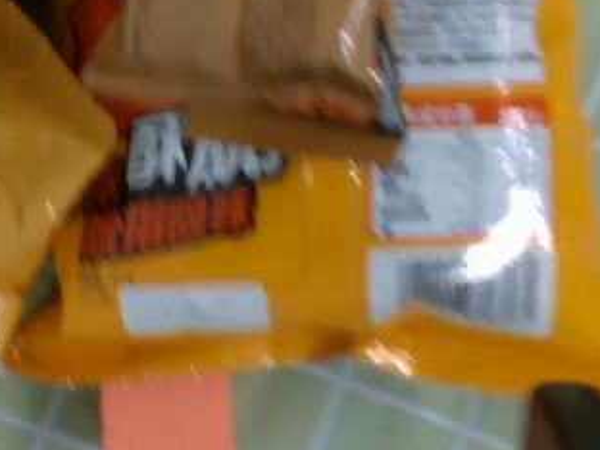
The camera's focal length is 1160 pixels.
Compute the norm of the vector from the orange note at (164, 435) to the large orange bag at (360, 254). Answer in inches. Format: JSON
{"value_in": 3.1}
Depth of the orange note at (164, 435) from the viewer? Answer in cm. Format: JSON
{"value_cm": 32.7}
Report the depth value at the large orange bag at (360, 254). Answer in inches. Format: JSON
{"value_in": 12.0}
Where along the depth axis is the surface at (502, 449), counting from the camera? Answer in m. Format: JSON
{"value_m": 0.376}
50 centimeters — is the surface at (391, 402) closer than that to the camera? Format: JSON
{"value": true}
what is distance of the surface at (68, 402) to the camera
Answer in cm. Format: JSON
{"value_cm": 35.1}
